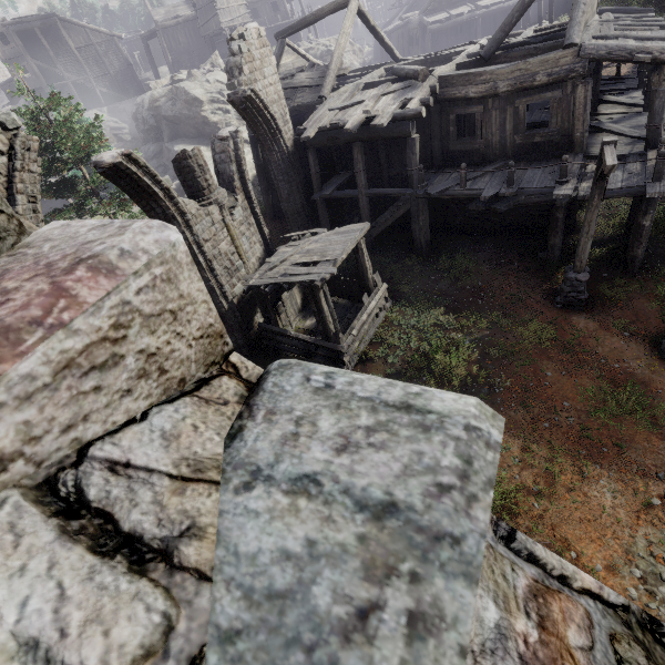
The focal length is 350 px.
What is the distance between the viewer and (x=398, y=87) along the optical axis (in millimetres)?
13381

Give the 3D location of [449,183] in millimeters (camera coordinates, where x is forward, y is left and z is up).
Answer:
(13053, -4293, 5455)

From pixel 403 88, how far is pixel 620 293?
10276 millimetres

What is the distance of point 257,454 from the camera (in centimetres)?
86

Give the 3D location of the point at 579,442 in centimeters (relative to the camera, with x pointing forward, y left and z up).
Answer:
(810, -565, -253)

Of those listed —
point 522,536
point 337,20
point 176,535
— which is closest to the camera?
point 176,535

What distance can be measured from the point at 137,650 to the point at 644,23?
2029 cm

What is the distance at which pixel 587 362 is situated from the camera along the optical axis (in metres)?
9.63

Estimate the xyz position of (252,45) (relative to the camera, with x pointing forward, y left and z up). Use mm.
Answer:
(13084, 2933, 10473)

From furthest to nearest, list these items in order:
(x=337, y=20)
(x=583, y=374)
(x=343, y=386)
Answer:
(x=337, y=20) → (x=583, y=374) → (x=343, y=386)

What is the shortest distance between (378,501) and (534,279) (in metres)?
14.0

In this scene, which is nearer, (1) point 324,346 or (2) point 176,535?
(2) point 176,535

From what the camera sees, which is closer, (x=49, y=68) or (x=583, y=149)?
(x=583, y=149)

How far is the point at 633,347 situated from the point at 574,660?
11.5 m

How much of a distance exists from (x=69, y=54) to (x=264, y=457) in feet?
197

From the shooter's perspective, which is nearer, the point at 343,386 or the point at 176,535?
the point at 176,535

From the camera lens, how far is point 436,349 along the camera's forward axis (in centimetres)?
1069

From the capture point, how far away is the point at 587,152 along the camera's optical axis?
12.3m

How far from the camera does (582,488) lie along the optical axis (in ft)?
24.3

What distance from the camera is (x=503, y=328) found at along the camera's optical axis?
36.8 ft

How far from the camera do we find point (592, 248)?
12.8 meters

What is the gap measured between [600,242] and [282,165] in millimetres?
12837

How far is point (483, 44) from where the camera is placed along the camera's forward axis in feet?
55.5
